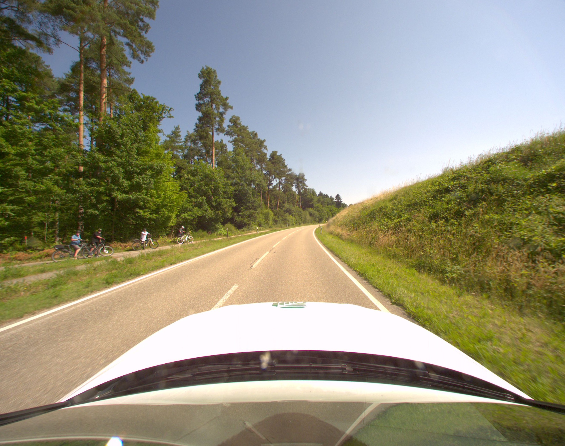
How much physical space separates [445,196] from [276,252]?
861 cm

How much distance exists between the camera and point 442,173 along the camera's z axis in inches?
501

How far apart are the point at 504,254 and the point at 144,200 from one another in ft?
64.5

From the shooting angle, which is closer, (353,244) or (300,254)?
(300,254)

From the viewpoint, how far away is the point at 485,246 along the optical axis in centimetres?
478

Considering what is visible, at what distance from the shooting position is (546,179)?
6.53m

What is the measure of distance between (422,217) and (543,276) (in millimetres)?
4693

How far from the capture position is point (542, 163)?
778cm

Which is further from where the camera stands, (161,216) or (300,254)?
(161,216)

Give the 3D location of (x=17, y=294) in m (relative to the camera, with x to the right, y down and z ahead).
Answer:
(-6.71, 1.79, 5.27)

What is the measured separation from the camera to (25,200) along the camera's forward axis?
13243mm

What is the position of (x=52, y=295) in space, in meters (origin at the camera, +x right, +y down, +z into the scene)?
(-4.69, 1.45, 4.23)

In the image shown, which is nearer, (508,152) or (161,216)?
(508,152)

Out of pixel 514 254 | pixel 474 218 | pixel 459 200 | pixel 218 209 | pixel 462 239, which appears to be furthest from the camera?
pixel 218 209

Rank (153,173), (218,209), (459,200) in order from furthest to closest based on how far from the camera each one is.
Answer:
1. (218,209)
2. (153,173)
3. (459,200)

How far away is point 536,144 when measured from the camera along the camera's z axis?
29.8ft

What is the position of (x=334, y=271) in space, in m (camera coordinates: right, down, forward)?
(1.45, 1.49, 6.45)

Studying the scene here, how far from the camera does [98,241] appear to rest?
1321cm

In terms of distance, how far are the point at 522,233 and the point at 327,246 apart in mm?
8433

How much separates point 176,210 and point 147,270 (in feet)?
57.1

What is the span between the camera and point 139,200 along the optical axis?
1671cm

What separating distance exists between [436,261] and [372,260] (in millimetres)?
2103

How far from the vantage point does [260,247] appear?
12.6 m
